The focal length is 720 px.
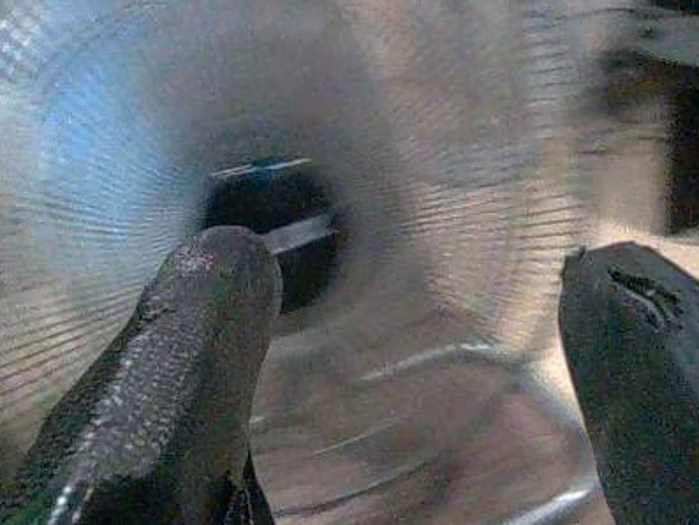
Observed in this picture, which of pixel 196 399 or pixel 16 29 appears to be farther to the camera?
pixel 16 29

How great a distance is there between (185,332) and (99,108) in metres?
0.33

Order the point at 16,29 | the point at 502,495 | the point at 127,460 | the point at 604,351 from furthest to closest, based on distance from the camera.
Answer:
the point at 502,495, the point at 16,29, the point at 604,351, the point at 127,460

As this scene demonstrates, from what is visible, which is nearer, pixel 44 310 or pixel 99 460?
pixel 99 460

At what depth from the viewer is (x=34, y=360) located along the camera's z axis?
1.264 ft

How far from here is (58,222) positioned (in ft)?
1.23

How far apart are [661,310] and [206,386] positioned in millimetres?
47

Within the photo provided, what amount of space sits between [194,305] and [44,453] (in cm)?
2.0

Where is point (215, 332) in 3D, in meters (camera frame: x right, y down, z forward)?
(-0.013, 0.007, 0.072)

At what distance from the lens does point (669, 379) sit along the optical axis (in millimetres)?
70

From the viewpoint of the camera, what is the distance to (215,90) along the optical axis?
382 millimetres

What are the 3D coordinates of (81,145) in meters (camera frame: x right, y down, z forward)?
(-0.139, -0.061, 0.371)

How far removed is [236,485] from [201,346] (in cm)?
1.9

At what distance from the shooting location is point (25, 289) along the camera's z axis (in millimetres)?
380

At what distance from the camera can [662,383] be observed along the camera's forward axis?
0.07 metres

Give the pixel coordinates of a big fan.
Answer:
(264, 118)

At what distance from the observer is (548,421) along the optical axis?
0.65 m

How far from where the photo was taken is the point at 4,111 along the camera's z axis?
363 mm
